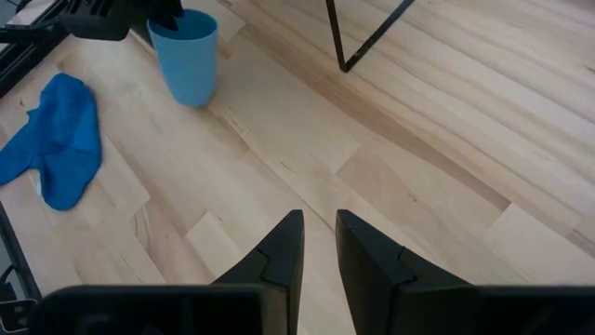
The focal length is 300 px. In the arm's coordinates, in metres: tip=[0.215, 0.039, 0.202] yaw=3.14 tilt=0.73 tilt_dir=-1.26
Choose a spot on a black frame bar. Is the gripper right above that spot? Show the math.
Black frame bar: pixel (346, 65)
Going straight down, the gripper lands at: (365, 255)
Offset right in the image ≈ -0.007 m
Offset up in the image ≈ 0.237 m
Image right, in the arm's axes = (cos(yaw), sin(yaw)) = (cos(3.14), sin(3.14)) = (-1.000, 0.002)
Image up, in the arm's axes = (-sin(yaw), cos(yaw)) = (-0.002, -1.000)
Move = offset right × image right + offset up × image up = -0.007 × (-1.000, 0.002) + 0.237 × (-0.002, -1.000) = (0.007, -0.237) m
New position = tip + move = (0.215, 0.039) + (0.007, -0.237) = (0.222, -0.198) m
Length of the move = √(0.007² + (-0.237)²) = 0.237 m
Lined up (within 0.02 m)? 0.237 ≥ 0.02, so no
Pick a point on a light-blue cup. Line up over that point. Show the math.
Light-blue cup: pixel (184, 46)
Going straight down, the gripper lands at: (365, 255)
Offset right in the image ≈ -0.174 m
Offset up in the image ≈ 0.220 m
Image right, in the arm's axes = (cos(yaw), sin(yaw)) = (cos(3.14), sin(3.14)) = (-1.000, 0.002)
Image up, in the arm's axes = (-sin(yaw), cos(yaw)) = (-0.002, -1.000)
Move = offset right × image right + offset up × image up = -0.174 × (-1.000, 0.002) + 0.220 × (-0.002, -1.000) = (0.174, -0.220) m
New position = tip + move = (0.215, 0.039) + (0.174, -0.220) = (0.389, -0.181) m
Length of the move = √(0.174² + (-0.220)²) = 0.280 m
Lined up already (within 0.02 m)? 0.280 ≥ 0.02, so no
